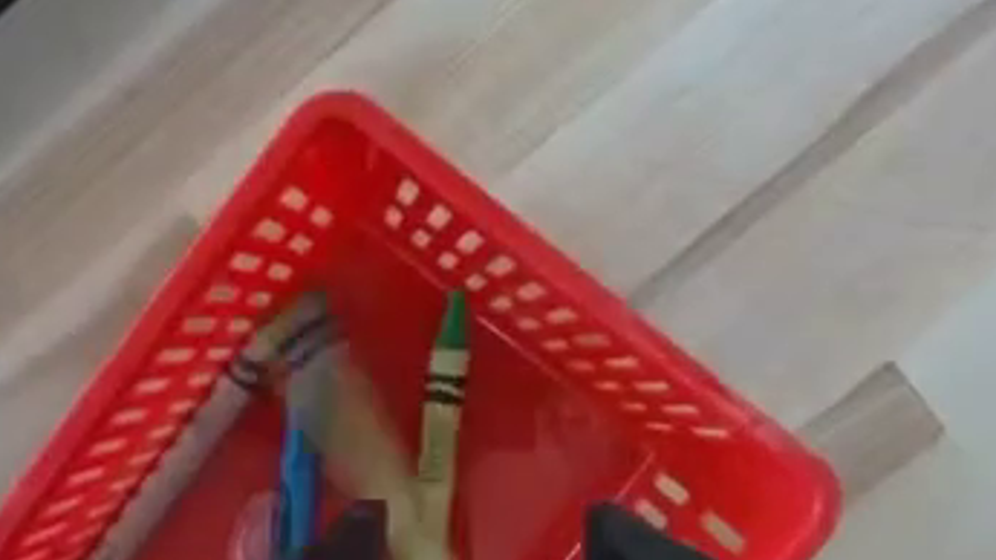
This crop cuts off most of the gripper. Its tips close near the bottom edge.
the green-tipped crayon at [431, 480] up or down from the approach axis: down
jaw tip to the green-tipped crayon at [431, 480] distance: 9.6 centimetres
